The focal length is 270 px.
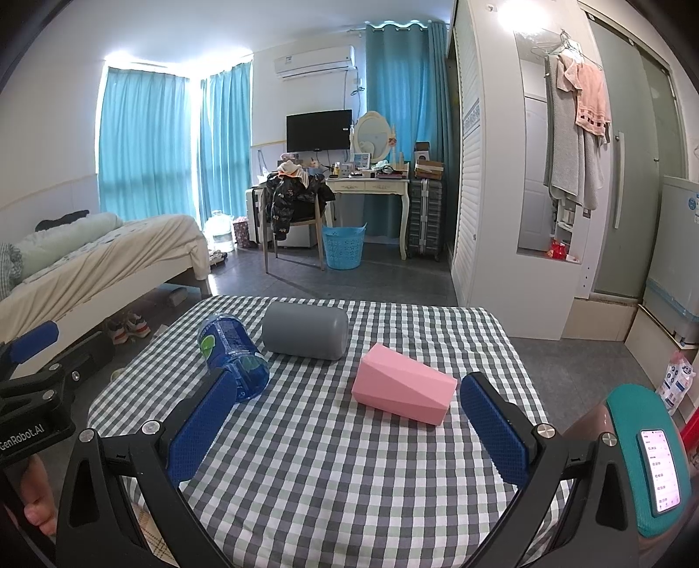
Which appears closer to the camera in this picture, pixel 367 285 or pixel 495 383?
pixel 495 383

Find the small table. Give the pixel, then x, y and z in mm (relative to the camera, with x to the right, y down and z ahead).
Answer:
(503, 341), at (243, 76, 372)

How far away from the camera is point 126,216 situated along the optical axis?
85.69 inches

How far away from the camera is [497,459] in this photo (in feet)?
0.21

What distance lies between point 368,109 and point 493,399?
2.88m

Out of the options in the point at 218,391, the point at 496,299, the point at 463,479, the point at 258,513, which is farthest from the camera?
the point at 496,299

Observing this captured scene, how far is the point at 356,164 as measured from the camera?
2434mm

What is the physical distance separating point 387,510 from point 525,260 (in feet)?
3.97

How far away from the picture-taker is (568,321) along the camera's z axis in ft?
3.60

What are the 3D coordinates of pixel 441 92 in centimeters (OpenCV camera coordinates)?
(87.7, -191.8, 193.9)

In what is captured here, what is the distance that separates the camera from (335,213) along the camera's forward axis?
8.882ft

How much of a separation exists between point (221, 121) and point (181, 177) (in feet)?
3.03

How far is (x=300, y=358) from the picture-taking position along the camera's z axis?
1.176ft

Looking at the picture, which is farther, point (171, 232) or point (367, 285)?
point (367, 285)

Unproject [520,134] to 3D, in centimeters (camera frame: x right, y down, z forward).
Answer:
(72.4, -67.2, 82.3)

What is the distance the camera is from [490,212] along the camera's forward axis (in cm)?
100.4

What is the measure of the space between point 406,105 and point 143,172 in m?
3.04

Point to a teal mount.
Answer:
(660,468)

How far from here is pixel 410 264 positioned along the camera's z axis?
2.24 m
